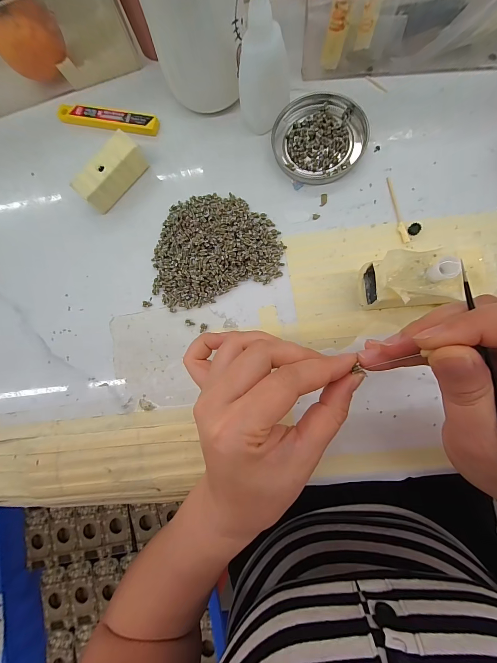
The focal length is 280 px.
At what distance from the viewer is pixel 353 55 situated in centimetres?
23.6

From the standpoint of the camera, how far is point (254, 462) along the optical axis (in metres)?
0.138

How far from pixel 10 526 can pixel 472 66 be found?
0.864 metres

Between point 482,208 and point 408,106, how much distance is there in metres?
0.111

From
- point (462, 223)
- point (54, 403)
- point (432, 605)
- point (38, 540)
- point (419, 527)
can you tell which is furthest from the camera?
point (38, 540)

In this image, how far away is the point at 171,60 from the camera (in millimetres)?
224

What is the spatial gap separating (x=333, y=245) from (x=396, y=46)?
0.548 ft

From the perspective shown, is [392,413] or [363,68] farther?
[363,68]

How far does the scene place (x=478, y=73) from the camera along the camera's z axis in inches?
9.44

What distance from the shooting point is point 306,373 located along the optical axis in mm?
140

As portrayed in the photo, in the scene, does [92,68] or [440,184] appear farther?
[92,68]

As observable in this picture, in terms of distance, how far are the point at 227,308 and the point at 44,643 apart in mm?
706

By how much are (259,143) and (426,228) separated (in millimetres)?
162

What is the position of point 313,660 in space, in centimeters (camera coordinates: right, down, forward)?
(3.8, 19.1, 16.2)

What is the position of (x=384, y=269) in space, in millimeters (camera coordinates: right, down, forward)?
(92, -42, 188)

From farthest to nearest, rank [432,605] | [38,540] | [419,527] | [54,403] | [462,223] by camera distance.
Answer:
[38,540], [419,527], [54,403], [462,223], [432,605]

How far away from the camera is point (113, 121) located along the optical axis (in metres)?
0.262

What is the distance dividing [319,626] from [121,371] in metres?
0.228

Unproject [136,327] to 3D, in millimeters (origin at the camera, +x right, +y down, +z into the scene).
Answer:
(-100, -4, 247)

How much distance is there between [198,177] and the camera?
0.255 meters

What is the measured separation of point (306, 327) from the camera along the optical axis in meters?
0.230

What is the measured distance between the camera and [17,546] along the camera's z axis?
0.489m
